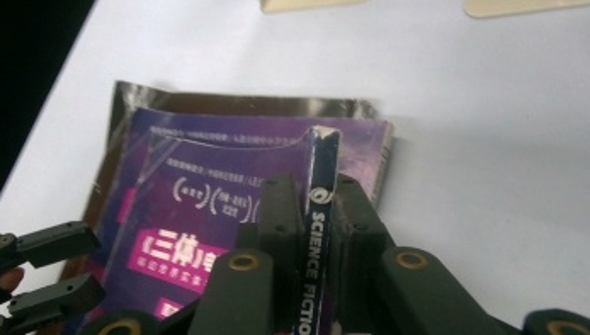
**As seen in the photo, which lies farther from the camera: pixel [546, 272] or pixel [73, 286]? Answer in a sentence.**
For pixel [546, 272] versus pixel [73, 286], the deeper object is pixel [73, 286].

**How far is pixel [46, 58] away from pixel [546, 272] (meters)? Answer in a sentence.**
Measured in 3D, the distance from pixel [46, 58] to pixel [546, 272] is 1.311 m.

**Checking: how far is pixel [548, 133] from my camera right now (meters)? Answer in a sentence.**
Relative to the camera, pixel [548, 133] sits at a depth of 0.144 m.

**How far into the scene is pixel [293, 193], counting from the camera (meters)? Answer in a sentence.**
Pixel [293, 193] sits 0.098 m from the camera.

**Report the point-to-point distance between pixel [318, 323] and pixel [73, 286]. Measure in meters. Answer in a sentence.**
Measured in 3D, the distance from pixel [318, 323] to pixel [73, 286] is 0.152 m.

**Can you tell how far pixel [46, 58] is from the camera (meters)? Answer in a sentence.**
Judging by eye, pixel [46, 58] is 1.073 m from the camera.

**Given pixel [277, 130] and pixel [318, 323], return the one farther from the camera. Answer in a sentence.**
From the camera's viewpoint, the farther of pixel [277, 130] and pixel [318, 323] is pixel [277, 130].

